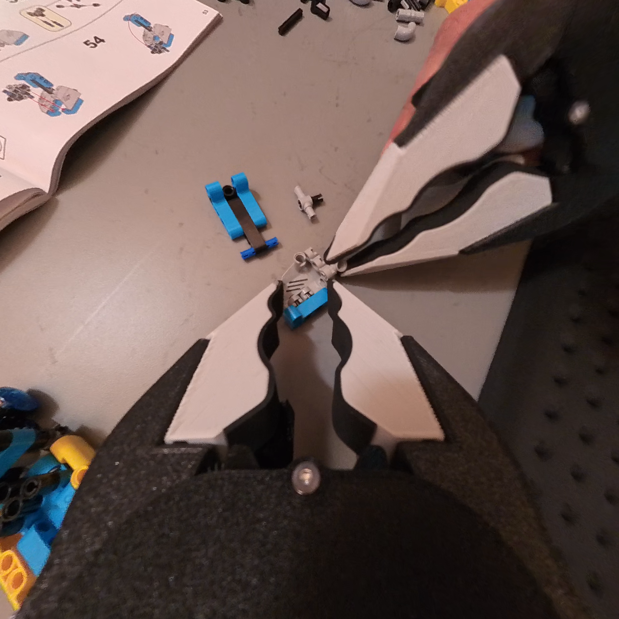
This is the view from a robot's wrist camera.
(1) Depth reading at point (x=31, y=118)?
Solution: The camera is 140 mm from point (x=31, y=118).
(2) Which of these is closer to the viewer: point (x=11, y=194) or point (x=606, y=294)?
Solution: Pretty sure it's point (x=11, y=194).
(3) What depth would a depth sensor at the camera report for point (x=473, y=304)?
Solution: 177 mm.
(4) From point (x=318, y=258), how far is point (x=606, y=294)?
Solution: They're about 192 mm apart.
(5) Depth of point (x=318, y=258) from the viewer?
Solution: Estimated at 153 mm.
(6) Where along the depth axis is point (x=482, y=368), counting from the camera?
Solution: Depth: 167 mm.
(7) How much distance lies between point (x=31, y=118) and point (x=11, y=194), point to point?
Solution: About 47 mm.
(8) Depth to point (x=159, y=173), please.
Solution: 160 mm from the camera.
